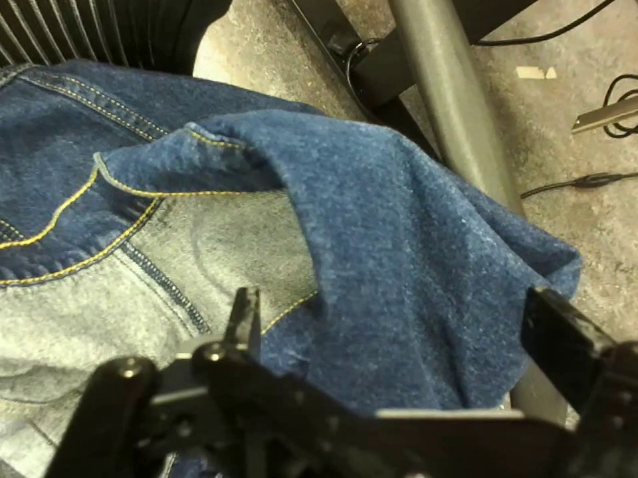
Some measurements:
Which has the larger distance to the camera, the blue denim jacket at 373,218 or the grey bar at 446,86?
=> the grey bar
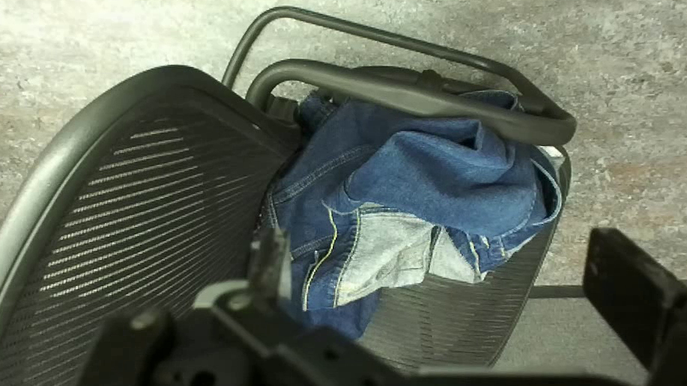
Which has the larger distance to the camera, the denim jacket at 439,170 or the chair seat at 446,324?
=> the chair seat
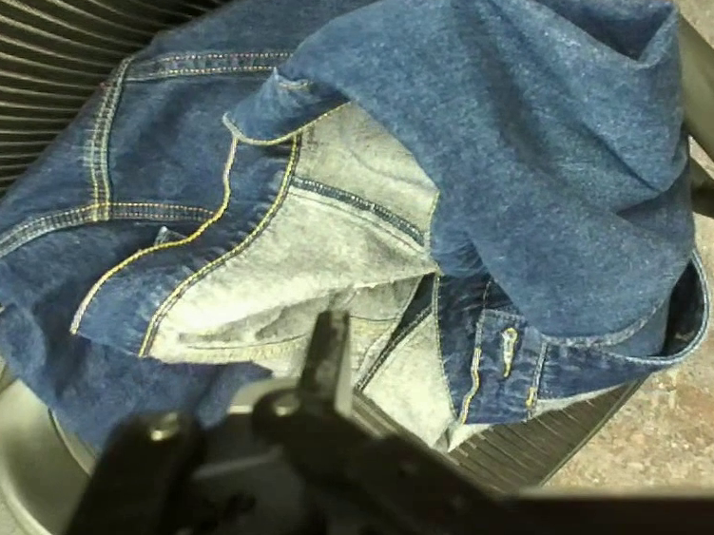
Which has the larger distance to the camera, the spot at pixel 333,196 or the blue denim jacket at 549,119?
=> the spot at pixel 333,196
